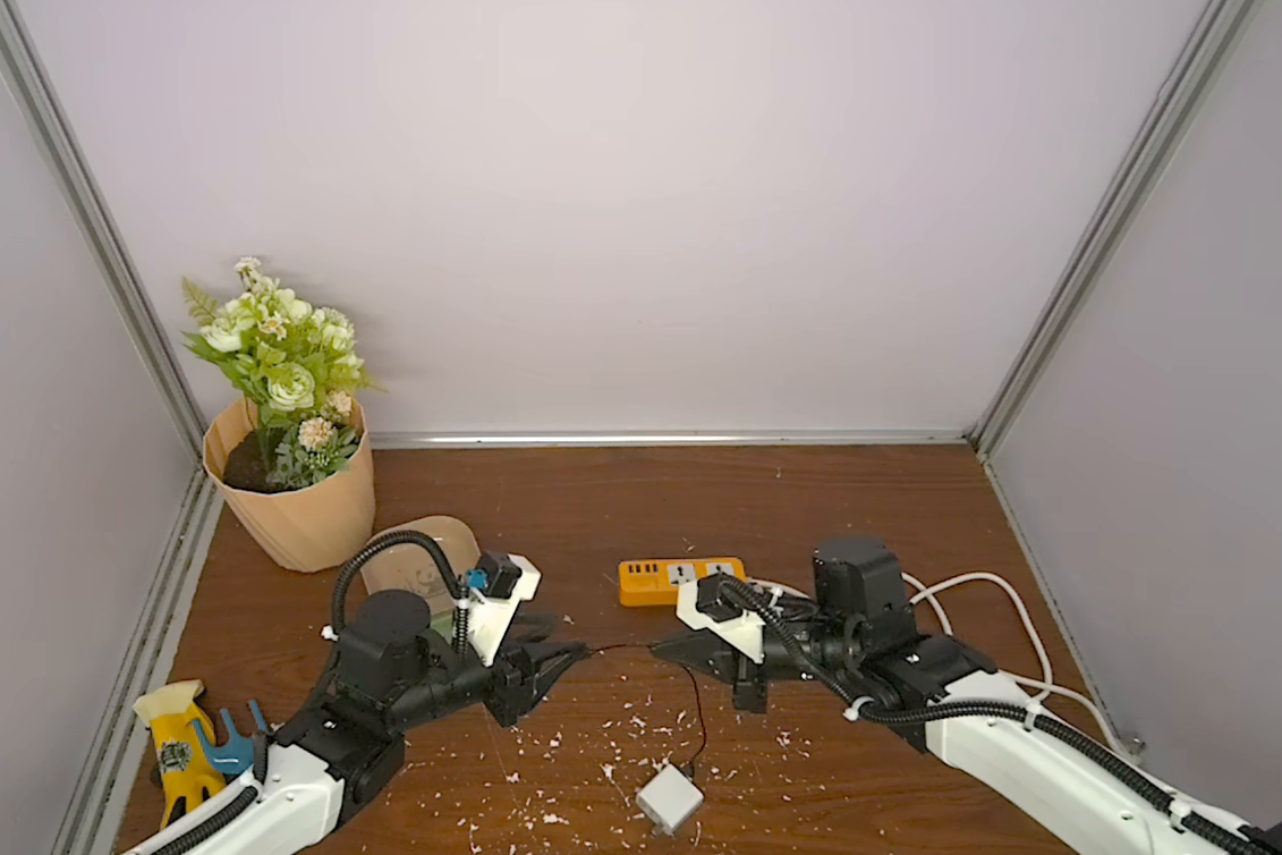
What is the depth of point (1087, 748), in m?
0.514
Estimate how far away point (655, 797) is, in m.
0.869
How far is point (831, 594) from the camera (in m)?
0.662
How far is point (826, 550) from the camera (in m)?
0.664
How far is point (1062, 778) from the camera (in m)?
0.499
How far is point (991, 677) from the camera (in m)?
0.584
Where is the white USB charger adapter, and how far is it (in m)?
(670, 800), 0.866 m
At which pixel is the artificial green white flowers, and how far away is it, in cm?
(299, 370), 92.7 cm
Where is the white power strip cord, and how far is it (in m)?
(923, 595), 1.048 m
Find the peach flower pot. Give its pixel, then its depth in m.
(327, 526), 0.988 m
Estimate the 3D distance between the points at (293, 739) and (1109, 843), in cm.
52.9
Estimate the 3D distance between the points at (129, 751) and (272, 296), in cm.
55.3
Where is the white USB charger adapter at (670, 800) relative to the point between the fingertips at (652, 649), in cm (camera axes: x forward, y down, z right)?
9.6, 17.5, 3.1
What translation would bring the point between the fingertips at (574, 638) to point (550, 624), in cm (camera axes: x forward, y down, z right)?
0.3, -1.3, -2.2
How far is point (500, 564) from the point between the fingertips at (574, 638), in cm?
14.2
